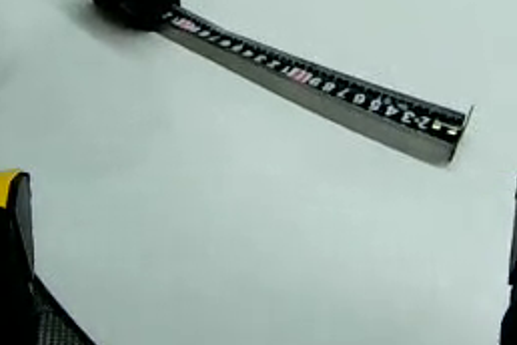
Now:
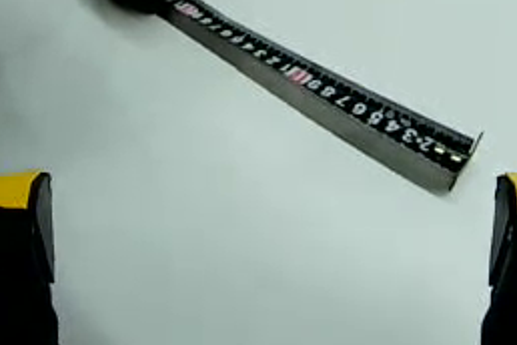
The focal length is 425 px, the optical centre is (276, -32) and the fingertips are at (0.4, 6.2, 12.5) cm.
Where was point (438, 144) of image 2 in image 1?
[434, 121]
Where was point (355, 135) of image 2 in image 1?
[355, 121]
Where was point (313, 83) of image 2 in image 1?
[313, 80]
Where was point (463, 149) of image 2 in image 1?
[457, 123]
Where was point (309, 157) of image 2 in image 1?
[310, 145]
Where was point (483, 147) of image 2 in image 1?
[475, 118]
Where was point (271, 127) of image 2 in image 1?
[272, 122]
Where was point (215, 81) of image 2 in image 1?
[215, 85]
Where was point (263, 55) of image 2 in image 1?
[263, 60]
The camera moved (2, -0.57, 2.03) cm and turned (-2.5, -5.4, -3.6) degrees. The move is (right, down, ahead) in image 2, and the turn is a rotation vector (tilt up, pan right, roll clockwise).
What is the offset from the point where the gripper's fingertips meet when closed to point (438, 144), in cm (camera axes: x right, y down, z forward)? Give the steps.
In image 1: (434, 121)
Lens distortion: too large to triangulate
Estimated depth ≈ 17.9 cm
Right of the camera ≈ 7.7 cm
Down from the camera ≈ 8.3 cm
From the fingertips = (right, down, depth) - fingertips = (7.7, 8.3, 17.9) - (0.4, 6.2, 12.5) = (7.3, 2.1, 5.4) cm
Between the fingers? no
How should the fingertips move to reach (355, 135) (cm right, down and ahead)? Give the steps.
In image 1: (355, 121)
Lens distortion: large, but it has little effect on this depth
With the camera's turn undone = (355, 121) rotated by (2.5, 5.4, 3.6) degrees = (386, 109)
Disparity in x = 386 - 355 = 31 px
Pixels from centre = 386 - 276 = 110 px
Depth = (focal length * move right - pixels from centre * move ahead) / disparity = (425 * 2 - 110 * 2.03) / 31 = (850 - 223.3) / 31 = 626.7 / 31 = 20.2 cm
Right of the camera ≈ 4.0 cm
Down from the camera ≈ 8.5 cm
From the fingertips = (right, down, depth) - fingertips = (4.0, 8.5, 20.2) - (0.4, 6.2, 12.5) = (3.6, 2.3, 7.7) cm
Between the fingers? no
